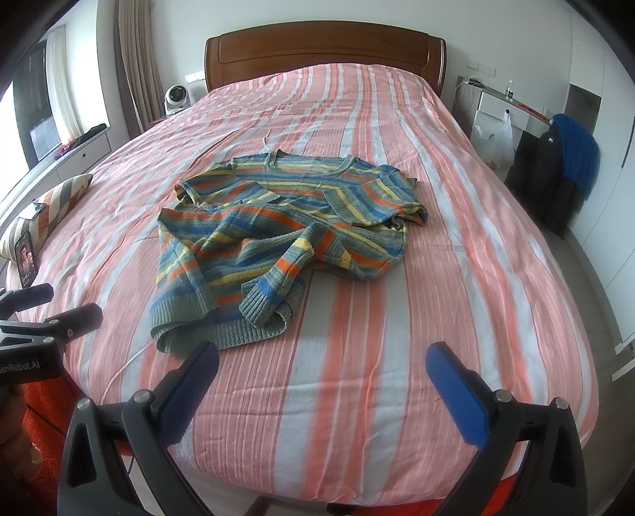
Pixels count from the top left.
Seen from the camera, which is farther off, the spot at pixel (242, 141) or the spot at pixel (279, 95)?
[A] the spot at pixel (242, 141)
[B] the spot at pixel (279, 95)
[B] the spot at pixel (279, 95)

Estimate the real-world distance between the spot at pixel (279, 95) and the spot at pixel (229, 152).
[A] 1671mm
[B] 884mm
[B] 884mm

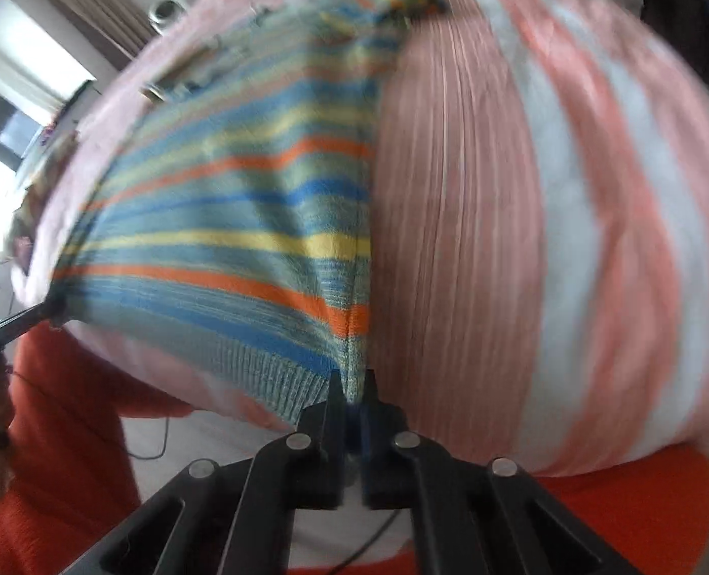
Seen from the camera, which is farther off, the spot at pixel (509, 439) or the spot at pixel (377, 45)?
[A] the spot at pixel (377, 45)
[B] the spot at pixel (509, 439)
[A] the spot at pixel (377, 45)

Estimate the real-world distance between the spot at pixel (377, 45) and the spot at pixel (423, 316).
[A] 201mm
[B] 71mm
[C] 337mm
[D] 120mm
[A] 201mm

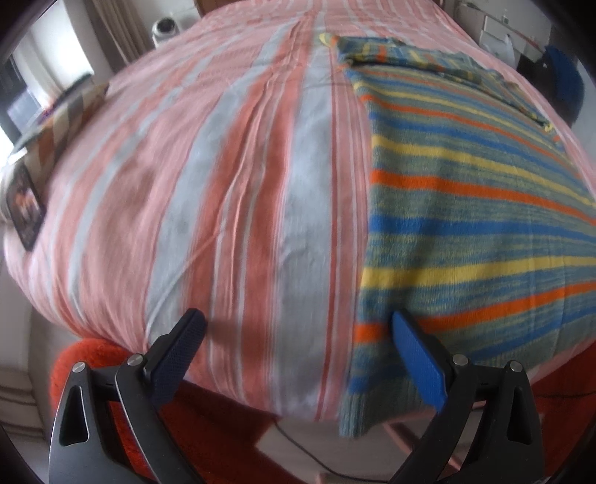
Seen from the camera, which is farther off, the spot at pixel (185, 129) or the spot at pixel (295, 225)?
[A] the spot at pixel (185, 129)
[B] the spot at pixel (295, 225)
[A] the spot at pixel (185, 129)

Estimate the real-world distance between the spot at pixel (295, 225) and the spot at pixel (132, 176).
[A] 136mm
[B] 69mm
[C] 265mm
[A] 136mm

